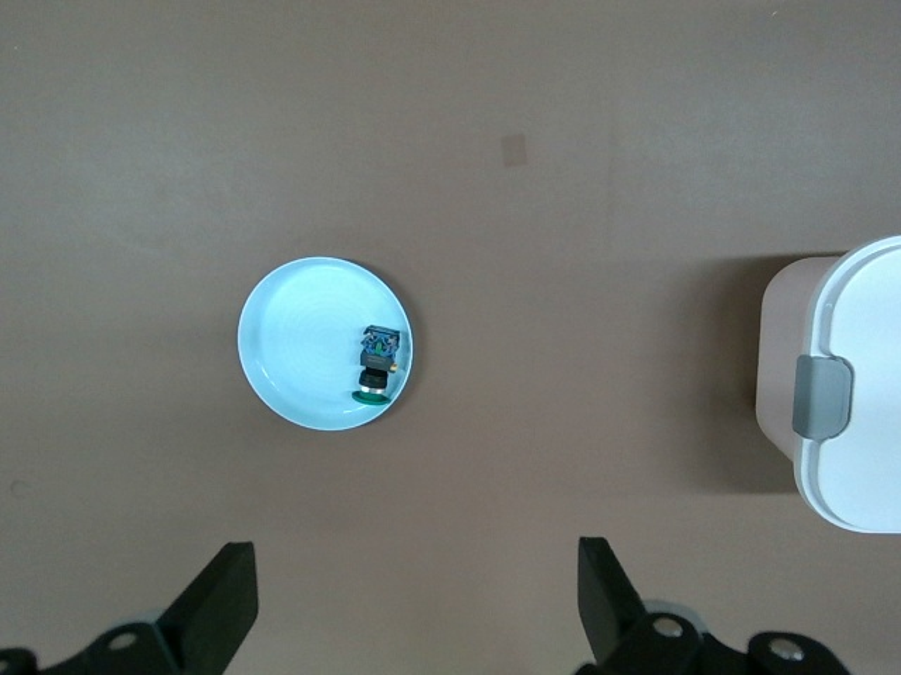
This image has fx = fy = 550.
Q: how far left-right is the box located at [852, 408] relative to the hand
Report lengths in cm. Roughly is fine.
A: right: 31
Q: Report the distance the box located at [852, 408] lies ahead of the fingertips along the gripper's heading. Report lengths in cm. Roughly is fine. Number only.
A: 25
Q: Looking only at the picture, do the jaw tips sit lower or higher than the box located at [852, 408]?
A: lower
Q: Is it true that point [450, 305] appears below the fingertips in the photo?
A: no
